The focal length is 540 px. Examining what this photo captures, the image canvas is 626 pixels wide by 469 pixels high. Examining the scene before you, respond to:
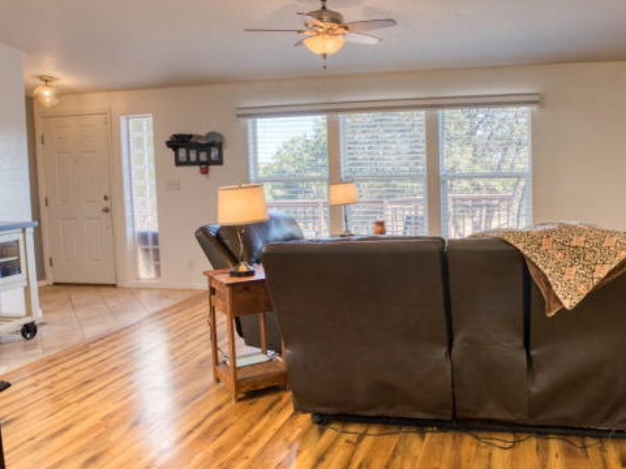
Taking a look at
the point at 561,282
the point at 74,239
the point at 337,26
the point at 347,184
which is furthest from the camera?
the point at 74,239

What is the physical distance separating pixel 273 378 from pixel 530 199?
10.6 feet

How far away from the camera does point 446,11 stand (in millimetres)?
3629

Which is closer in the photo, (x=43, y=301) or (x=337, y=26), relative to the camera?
(x=337, y=26)

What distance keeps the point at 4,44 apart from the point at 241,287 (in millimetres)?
3459

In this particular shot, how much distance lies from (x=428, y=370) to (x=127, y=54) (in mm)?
3961

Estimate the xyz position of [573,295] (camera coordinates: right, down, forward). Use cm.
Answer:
(94, 22, 183)

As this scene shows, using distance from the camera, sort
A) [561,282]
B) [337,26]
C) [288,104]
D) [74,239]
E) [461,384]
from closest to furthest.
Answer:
[561,282]
[461,384]
[337,26]
[288,104]
[74,239]

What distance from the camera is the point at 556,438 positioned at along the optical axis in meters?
2.23

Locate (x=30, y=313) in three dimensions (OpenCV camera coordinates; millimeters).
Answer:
(-2139, 603, 4549)

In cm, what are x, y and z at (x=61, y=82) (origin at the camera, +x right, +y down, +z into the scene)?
(-253, -157, 593)

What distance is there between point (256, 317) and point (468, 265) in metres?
1.74

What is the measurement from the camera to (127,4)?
3789 mm

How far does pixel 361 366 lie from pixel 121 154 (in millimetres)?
4753

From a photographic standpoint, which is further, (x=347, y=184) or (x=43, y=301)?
(x=43, y=301)

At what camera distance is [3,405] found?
3.09 meters

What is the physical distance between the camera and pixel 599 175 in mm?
4722

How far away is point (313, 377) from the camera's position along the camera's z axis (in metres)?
2.47

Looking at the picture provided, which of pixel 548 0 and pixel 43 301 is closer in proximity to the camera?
pixel 548 0

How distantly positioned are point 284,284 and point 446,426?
0.98 metres

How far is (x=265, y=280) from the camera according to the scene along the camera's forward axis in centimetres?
258

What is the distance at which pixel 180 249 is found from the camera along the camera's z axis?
619cm

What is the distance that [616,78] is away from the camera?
15.1 feet
